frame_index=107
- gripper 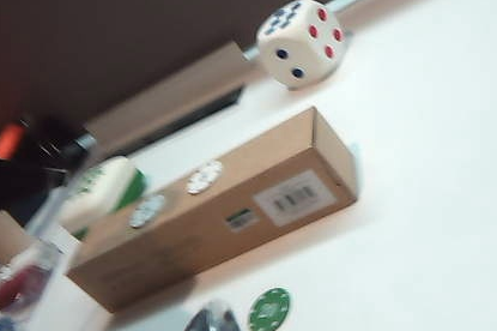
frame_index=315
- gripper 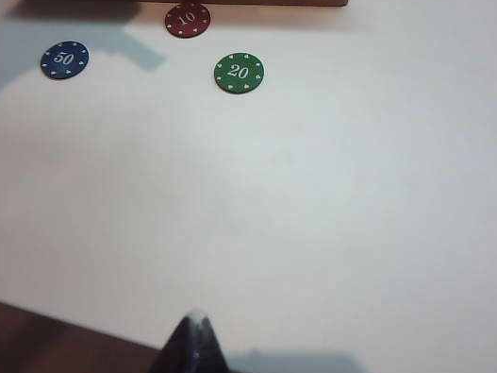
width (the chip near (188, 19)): 0.039m
